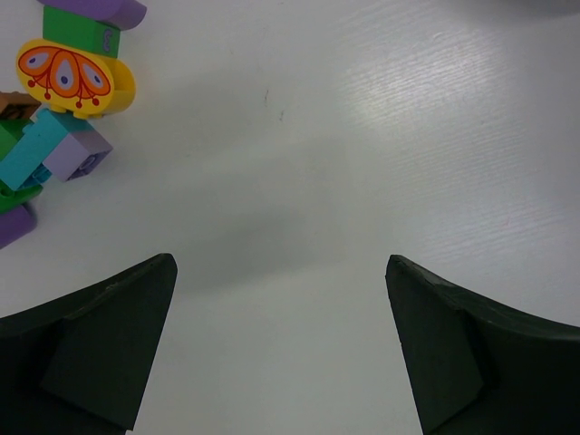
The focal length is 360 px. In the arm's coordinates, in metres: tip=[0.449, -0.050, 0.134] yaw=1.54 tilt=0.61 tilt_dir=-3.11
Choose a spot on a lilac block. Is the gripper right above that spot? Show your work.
Lilac block: at (82, 149)
Where the gripper would land: (292, 197)
Offset right in the picture ~ -0.141 m
Offset up in the picture ~ 0.040 m
Picture right, in the arm's axes = (cos(yaw), sin(yaw)) = (cos(1.54), sin(1.54)) = (0.031, 1.000)
Picture up, in the arm's axes = (-sin(yaw), cos(yaw)) = (-1.000, 0.031)
Move = offset right * picture right + offset up * picture up = -0.141 * (0.031, 1.000) + 0.040 * (-1.000, 0.031) = (-0.044, -0.140) m
Goal = tip + move = (0.449, -0.050) + (-0.044, -0.140) = (0.405, -0.190) m
Length of the move = sqrt((-0.044)**2 + (-0.140)**2) = 0.147 m
Lined up (within 0.02 m)? 0.147 >= 0.02, so no
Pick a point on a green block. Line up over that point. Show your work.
Green block: at (69, 29)
Where the gripper would land: (292, 197)
Offset right in the picture ~ -0.135 m
Offset up in the picture ~ 0.112 m
Picture right, in the arm's axes = (cos(yaw), sin(yaw)) = (cos(1.54), sin(1.54)) = (0.031, 1.000)
Picture up, in the arm's axes = (-sin(yaw), cos(yaw)) = (-1.000, 0.031)
Move = offset right * picture right + offset up * picture up = -0.135 * (0.031, 1.000) + 0.112 * (-1.000, 0.031) = (-0.116, -0.132) m
Goal = tip + move = (0.449, -0.050) + (-0.116, -0.132) = (0.333, -0.182) m
Length of the move = sqrt((-0.116)**2 + (-0.132)**2) = 0.176 m
Lined up to begin with (within 0.02 m)? 0.176 >= 0.02, so no
